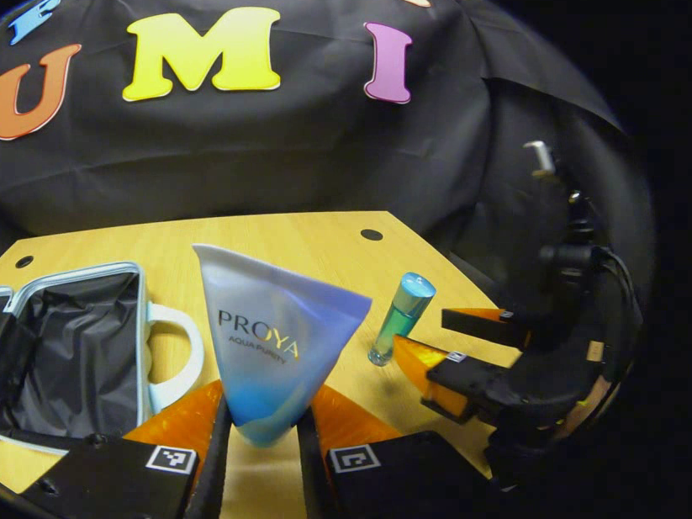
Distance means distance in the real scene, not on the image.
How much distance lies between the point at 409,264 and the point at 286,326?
495 millimetres

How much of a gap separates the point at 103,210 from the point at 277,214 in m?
0.439

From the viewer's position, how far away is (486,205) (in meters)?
0.792

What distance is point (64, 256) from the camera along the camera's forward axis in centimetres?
32.6

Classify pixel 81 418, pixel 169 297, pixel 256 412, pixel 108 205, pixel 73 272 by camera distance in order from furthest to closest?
pixel 108 205, pixel 169 297, pixel 73 272, pixel 81 418, pixel 256 412

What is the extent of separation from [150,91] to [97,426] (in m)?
0.665

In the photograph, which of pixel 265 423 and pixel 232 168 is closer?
pixel 265 423

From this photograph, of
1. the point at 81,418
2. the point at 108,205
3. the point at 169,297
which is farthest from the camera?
the point at 108,205

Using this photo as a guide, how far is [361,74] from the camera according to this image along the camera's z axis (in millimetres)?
540

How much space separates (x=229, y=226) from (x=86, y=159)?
1.315 ft

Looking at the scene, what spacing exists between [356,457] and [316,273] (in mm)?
404

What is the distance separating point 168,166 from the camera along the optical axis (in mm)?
460

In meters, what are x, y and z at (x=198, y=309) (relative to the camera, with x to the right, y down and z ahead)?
(-0.206, 0.081, 0.334)

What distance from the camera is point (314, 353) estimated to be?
84mm

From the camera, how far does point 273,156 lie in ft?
1.856

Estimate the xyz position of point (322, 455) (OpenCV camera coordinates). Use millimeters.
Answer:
(-2, 75, 69)

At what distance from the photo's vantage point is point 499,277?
894 millimetres

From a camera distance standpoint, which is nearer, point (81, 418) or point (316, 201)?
point (81, 418)

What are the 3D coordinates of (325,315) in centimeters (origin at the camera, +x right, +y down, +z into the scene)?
(-0.6, 1.9, 8.0)

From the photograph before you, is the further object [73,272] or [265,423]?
[73,272]

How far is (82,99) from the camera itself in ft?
0.853

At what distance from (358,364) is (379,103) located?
0.686 m

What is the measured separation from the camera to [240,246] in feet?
1.618
